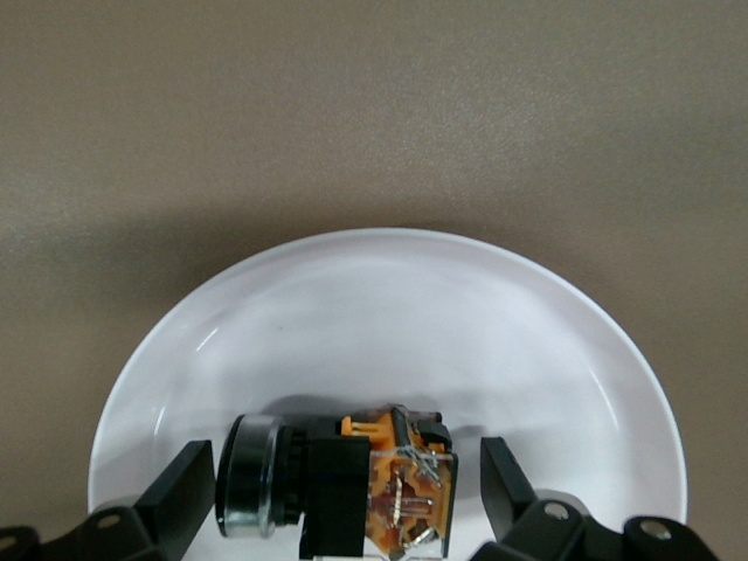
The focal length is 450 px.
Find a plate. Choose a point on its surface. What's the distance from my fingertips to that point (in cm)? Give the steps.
Where the fingertips would meet: pixel (346, 447), depth ~ 16.4 cm
Plate: pixel (341, 321), depth ~ 14.4 cm
Ahead = object depth - fingertip depth = 14.4 - 16.4 = -2.0 cm
Right of the fingertips ~ 0.0 cm
Down from the fingertips ~ -4.7 cm
Distance = sqrt(ahead**2 + right**2 + down**2) = sqrt((-2.0)**2 + 0.0**2 + (-4.7)**2) = 5.1 cm
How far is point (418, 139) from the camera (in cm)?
13.8
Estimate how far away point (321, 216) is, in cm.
14.2
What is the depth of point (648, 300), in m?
0.147
